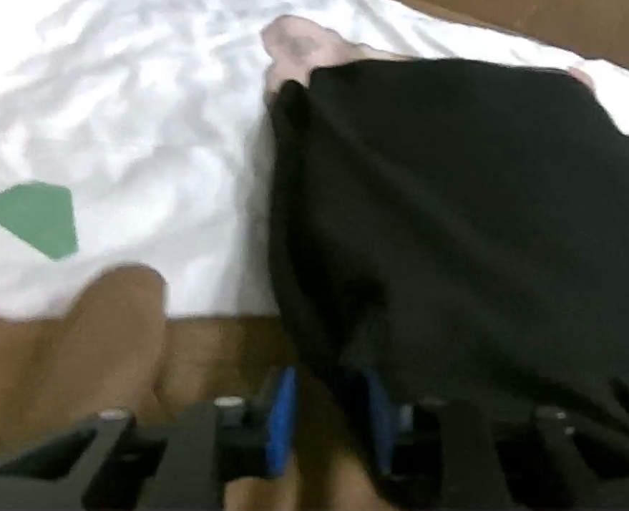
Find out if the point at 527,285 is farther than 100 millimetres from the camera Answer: Yep
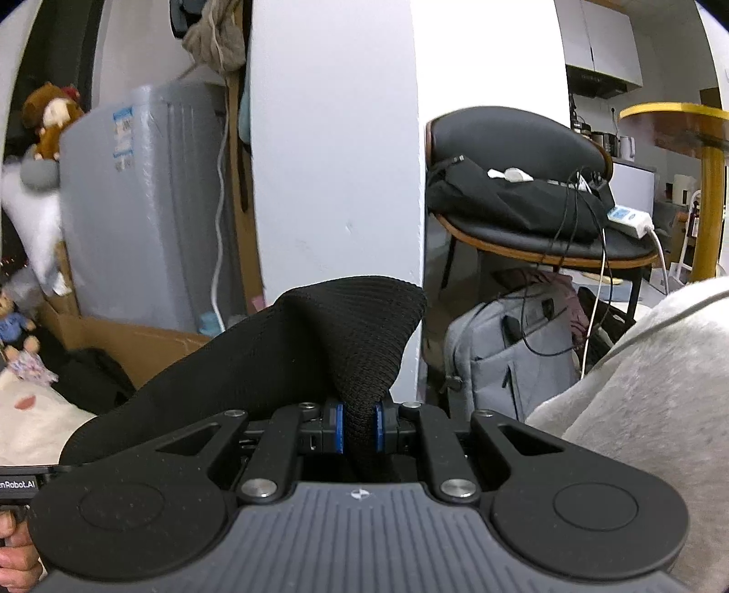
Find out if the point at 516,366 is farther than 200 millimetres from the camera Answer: Yep
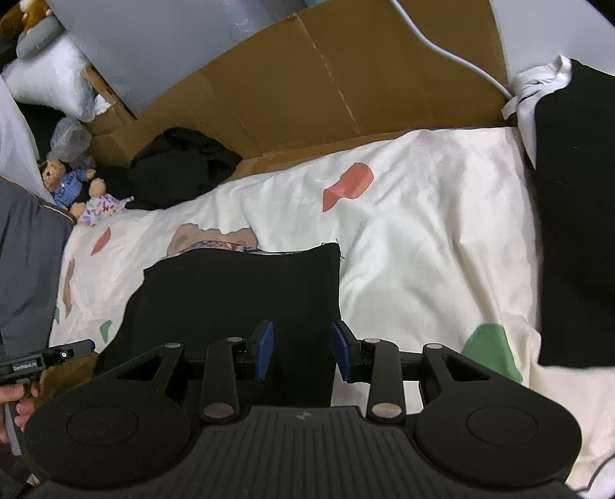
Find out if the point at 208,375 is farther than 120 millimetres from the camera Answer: Nope
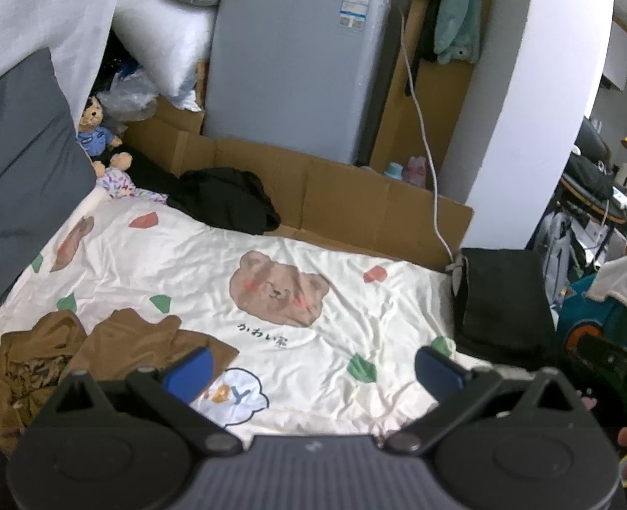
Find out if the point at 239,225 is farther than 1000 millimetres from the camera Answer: Nope
